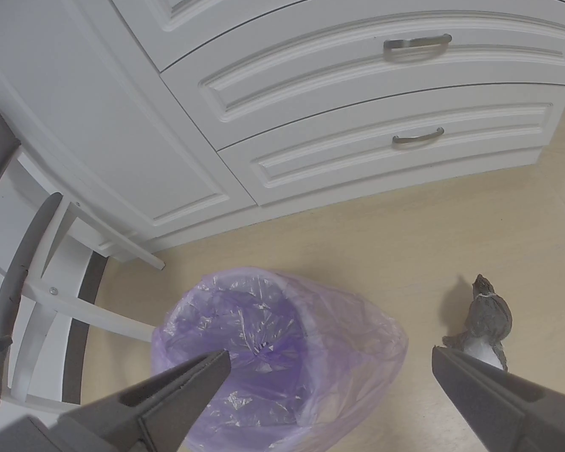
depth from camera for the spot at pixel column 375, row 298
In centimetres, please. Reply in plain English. From the viewpoint of this photo, the spot at pixel column 375, row 298 is 40.2 centimetres away.
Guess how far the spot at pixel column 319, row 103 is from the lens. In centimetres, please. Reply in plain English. The distance from the camera to the spot at pixel column 319, row 103 is 35.3 centimetres.
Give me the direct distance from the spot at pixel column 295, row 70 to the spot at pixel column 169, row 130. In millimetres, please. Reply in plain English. The segment joining the spot at pixel column 295, row 70 and the spot at pixel column 169, row 130 has a length of 262 millimetres.
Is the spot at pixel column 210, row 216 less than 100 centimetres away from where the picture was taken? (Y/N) Y
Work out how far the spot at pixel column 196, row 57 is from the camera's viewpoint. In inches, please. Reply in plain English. The spot at pixel column 196, row 57 is at a depth of 11.7 inches.
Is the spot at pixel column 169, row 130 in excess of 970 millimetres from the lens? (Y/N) N
